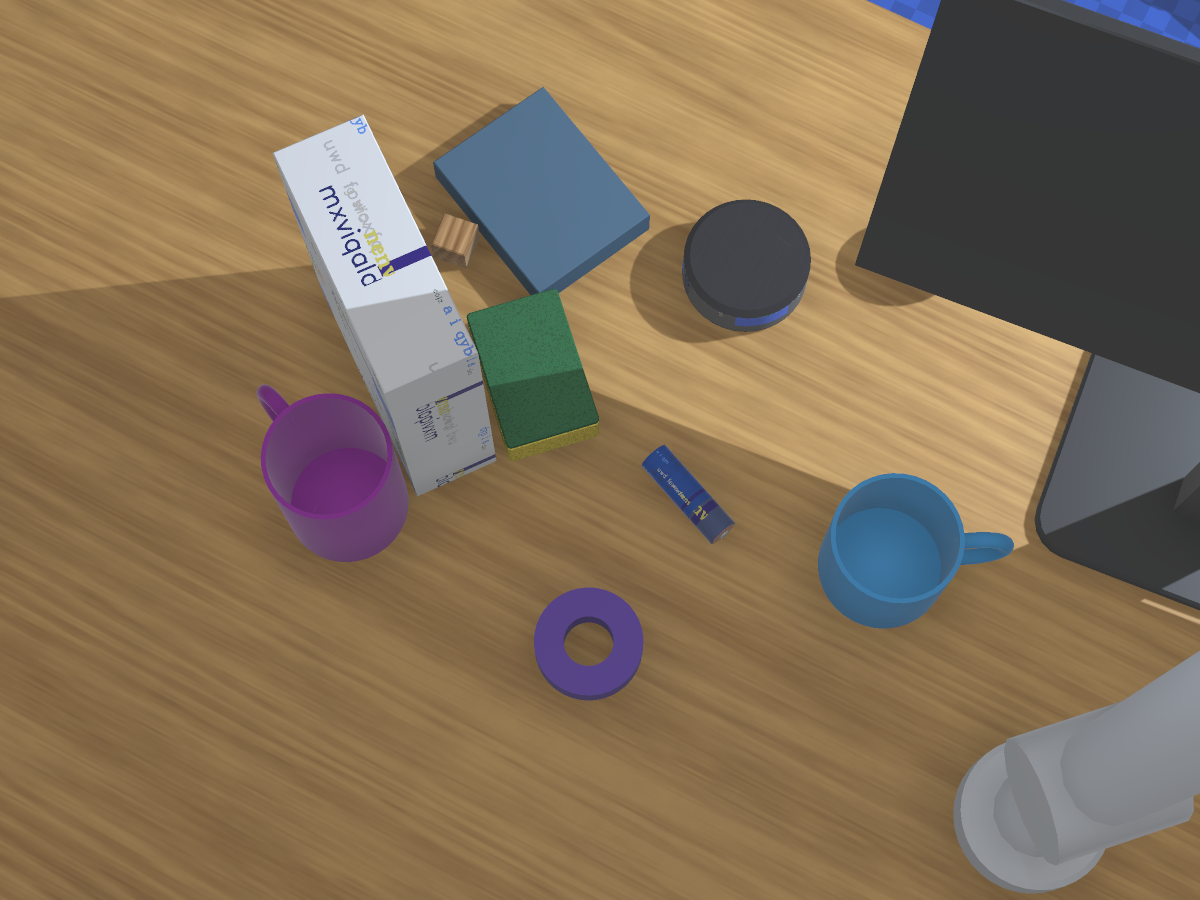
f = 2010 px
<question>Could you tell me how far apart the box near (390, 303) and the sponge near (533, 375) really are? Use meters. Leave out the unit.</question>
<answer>0.20</answer>
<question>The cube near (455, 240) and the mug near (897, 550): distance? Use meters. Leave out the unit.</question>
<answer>0.36</answer>
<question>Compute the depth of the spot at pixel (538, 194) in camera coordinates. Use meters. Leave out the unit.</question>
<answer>1.36</answer>
